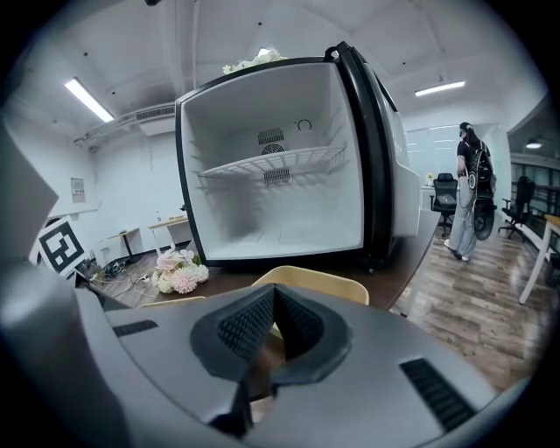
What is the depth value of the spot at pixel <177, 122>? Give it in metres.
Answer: Roughly 0.239 m from the viewpoint.
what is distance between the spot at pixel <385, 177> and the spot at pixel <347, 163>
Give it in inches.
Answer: I get 3.7 in.
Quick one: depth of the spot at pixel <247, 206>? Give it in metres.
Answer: Looks like 0.484 m.
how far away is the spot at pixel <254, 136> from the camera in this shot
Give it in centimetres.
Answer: Approximately 42.3 cm.
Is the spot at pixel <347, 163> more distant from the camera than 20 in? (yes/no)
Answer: No.
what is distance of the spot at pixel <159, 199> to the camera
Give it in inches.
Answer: Close to 102.5 in.
